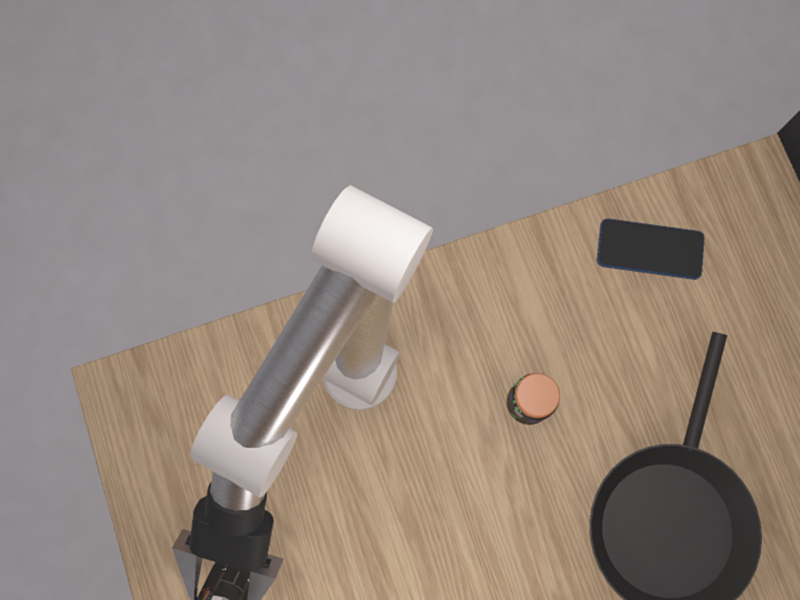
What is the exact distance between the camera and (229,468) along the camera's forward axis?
1027 millimetres

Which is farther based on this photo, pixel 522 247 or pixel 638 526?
pixel 522 247

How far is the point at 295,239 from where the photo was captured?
2.268m

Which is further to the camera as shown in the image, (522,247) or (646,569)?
(522,247)

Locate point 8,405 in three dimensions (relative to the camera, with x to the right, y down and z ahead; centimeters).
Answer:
(-91.2, 24.6, 217.8)

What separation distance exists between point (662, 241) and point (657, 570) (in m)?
0.485

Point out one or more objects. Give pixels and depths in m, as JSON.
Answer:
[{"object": "jar", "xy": [533, 398], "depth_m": 1.284}]

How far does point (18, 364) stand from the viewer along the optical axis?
2.199m

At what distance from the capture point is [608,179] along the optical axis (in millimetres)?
2305

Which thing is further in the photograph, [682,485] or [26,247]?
[26,247]

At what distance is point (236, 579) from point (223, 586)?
0.069 ft

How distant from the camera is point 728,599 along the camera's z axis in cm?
128.2

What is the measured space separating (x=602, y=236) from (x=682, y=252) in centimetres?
12.3

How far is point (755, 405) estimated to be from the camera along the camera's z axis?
1381 millimetres

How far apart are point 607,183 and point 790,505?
1.119m

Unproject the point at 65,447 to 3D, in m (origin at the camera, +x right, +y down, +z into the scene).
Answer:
(-0.772, 0.340, 2.157)

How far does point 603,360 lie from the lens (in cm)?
139.5

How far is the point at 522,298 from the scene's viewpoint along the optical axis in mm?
1415
